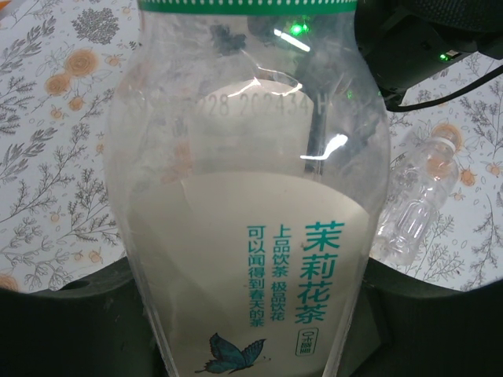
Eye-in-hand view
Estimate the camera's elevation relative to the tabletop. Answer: 36.2 cm.
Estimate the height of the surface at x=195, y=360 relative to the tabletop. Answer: 27.3 cm.
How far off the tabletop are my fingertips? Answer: 21.3 cm.
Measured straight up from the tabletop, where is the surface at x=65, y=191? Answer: 0.0 cm.
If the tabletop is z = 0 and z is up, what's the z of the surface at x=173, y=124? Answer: 30.6 cm.
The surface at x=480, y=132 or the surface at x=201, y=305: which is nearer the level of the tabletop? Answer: The surface at x=480, y=132.
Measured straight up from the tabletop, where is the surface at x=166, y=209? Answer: 30.1 cm.
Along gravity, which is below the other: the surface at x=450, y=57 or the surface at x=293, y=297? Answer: The surface at x=450, y=57.
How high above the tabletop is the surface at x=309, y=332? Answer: 27.8 cm.
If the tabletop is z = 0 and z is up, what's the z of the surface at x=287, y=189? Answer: 30.4 cm.
